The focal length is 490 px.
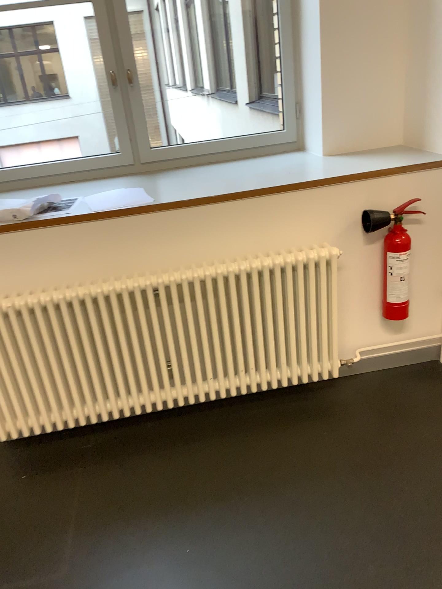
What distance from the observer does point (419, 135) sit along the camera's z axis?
7.50 ft

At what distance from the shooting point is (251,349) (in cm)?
209

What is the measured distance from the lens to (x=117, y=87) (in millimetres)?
2383

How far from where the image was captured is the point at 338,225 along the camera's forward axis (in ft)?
6.77

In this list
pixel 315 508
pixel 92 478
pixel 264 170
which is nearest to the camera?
pixel 315 508

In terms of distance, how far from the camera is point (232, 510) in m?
1.71

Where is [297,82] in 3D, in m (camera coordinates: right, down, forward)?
(0.40, -1.06, 2.51)

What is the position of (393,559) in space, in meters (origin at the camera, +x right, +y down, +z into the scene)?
(0.53, 0.83, 1.49)

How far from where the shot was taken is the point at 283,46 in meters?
2.45

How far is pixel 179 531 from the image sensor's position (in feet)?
5.43

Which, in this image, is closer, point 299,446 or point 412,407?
point 299,446

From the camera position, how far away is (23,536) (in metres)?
1.70

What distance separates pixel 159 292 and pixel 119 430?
691 millimetres

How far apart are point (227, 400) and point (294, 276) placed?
2.37ft

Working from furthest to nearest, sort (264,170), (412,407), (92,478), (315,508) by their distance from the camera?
(264,170) > (412,407) > (92,478) > (315,508)

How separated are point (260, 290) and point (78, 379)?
822mm

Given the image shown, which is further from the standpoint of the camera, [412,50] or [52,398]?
[412,50]

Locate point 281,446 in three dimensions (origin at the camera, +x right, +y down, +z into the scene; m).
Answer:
(0.25, 0.64, 1.97)

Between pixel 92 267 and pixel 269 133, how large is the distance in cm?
130

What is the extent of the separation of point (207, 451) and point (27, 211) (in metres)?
1.19

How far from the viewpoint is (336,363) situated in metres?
2.16

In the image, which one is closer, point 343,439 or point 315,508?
point 315,508

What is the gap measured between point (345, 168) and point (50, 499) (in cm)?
180
